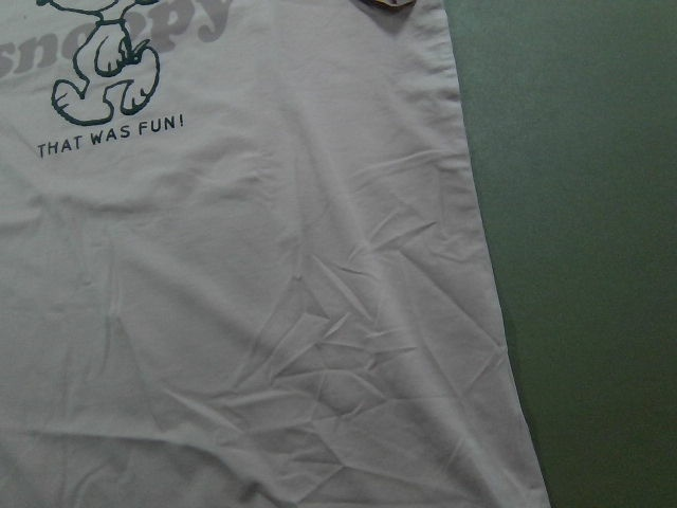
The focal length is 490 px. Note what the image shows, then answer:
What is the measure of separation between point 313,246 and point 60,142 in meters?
0.20

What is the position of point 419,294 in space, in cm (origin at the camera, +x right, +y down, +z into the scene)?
(4.6, 2.4, 28.2)

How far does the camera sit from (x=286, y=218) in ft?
1.01

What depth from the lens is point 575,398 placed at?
0.26 meters

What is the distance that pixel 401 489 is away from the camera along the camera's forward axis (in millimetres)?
256

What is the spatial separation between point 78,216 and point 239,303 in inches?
5.24

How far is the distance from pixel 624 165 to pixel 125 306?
313mm

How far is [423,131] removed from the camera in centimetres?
30.9

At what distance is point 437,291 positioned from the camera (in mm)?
280

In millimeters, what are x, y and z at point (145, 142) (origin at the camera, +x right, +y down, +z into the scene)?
(-135, -76, 339)

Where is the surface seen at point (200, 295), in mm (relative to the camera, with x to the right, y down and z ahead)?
(-86, 27, 303)

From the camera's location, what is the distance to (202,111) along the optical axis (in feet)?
1.11

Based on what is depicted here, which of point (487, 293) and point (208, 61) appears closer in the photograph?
point (487, 293)

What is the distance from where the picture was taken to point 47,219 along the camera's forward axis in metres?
0.34

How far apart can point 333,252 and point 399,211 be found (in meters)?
0.05

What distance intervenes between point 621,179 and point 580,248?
1.92 inches

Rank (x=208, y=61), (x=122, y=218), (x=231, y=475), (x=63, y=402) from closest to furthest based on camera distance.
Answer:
(x=231, y=475) < (x=63, y=402) < (x=122, y=218) < (x=208, y=61)

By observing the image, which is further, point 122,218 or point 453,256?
point 122,218

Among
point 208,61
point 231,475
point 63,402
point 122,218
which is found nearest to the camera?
point 231,475

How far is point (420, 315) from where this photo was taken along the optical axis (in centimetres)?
27.8

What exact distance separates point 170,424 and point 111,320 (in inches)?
3.03

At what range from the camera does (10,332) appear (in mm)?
316

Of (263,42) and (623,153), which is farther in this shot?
(263,42)
